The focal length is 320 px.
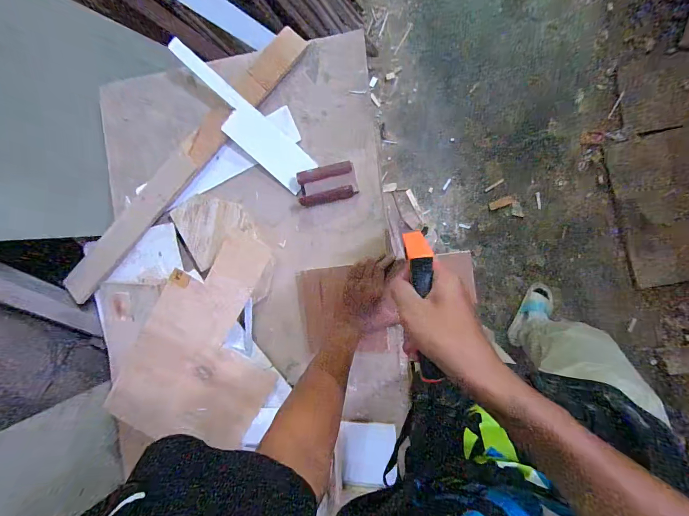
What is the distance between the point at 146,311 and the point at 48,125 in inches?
17.97

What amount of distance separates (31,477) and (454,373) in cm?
81.0

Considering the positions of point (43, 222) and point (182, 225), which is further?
point (43, 222)

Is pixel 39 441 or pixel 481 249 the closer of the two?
pixel 39 441

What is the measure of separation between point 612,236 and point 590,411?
3.463 feet

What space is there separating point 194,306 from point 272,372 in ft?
0.638

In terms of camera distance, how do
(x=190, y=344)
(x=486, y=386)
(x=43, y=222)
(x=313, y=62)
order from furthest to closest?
(x=43, y=222), (x=190, y=344), (x=313, y=62), (x=486, y=386)

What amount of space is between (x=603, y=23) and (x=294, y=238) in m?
1.451

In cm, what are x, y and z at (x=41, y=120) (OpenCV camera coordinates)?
(-61.9, -28.3, 67.7)

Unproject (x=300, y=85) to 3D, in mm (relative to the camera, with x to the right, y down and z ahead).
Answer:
(-80, -314, 586)

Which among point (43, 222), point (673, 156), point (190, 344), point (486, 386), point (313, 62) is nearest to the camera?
point (486, 386)

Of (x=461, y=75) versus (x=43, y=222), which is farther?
(x=461, y=75)

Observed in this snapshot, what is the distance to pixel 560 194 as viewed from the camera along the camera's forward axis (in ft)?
4.018

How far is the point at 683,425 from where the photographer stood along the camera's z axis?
473mm

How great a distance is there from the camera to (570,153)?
1.191 metres

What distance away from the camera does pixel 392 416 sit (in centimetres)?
61.8

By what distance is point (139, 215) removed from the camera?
65.0cm

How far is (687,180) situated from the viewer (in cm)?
103.7

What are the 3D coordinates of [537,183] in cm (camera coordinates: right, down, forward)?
(75.8, -29.2, 123.9)

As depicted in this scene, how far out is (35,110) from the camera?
2.170 ft

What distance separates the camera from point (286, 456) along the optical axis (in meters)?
0.310

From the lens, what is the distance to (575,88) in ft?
3.777

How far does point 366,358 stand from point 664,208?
4.031 feet
